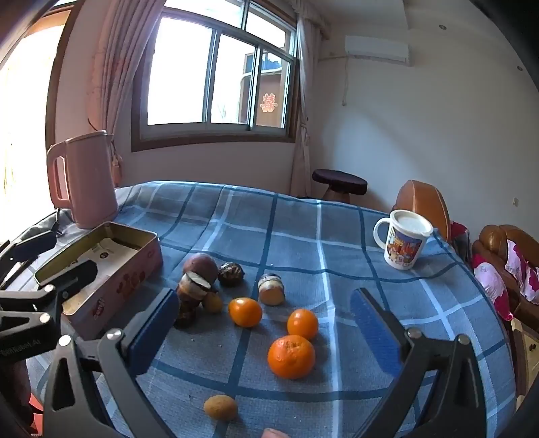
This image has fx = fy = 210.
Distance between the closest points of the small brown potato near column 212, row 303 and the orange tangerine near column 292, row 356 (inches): 3.3
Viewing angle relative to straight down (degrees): 65
